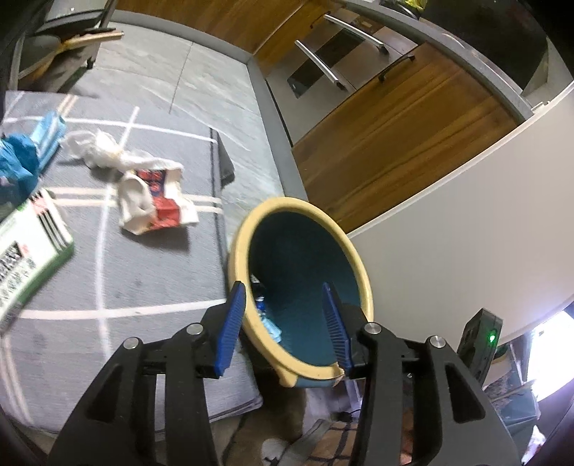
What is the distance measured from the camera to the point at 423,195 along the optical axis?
12.85 inches

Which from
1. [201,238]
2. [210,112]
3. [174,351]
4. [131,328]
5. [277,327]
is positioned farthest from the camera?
[210,112]

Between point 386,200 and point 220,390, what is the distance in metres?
0.502

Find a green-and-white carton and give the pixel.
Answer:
[29,258]

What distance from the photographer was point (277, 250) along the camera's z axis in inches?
16.26

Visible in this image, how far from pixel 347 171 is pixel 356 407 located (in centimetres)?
71.8

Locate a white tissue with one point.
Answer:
(97,151)

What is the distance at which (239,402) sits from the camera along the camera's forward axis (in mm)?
169

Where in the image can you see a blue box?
(47,136)

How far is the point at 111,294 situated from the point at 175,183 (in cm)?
13.8

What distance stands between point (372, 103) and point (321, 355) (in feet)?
2.098

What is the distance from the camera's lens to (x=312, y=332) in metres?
0.394

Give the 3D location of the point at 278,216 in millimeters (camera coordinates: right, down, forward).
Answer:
(-8, -27, 320)

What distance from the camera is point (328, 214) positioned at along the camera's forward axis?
0.616 meters

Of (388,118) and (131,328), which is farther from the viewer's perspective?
(388,118)

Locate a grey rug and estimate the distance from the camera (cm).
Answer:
(144, 280), 17.0 cm

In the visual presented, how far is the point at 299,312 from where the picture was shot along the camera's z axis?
0.440 m

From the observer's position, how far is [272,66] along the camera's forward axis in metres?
0.948

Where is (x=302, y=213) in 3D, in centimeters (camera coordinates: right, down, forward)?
(2.9, -3.4, 34.4)

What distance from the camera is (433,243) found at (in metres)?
0.308

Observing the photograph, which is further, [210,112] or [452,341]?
[210,112]
